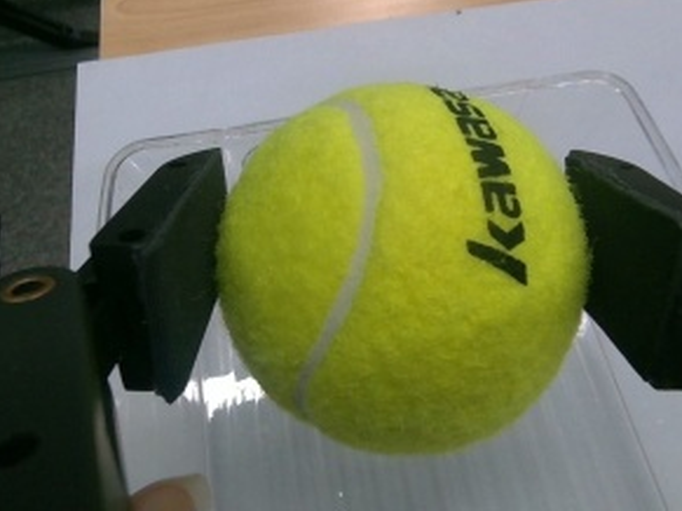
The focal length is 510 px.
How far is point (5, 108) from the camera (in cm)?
109.8
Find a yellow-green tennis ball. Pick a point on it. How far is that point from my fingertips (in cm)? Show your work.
Where the fingertips would meet: at (383, 207), depth ≈ 10.8 cm
Yellow-green tennis ball: at (404, 251), depth ≈ 6.0 cm
Ahead = object depth - fingertip depth = 6.0 - 10.8 = -4.8 cm
Right of the fingertips ≈ 0.0 cm
Down from the fingertips ≈ 0.7 cm
Straight-line distance = sqrt(ahead^2 + right^2 + down^2) = sqrt((-4.8)^2 + 0.0^2 + 0.7^2) = 4.9 cm
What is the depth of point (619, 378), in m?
0.189
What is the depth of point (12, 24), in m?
1.086
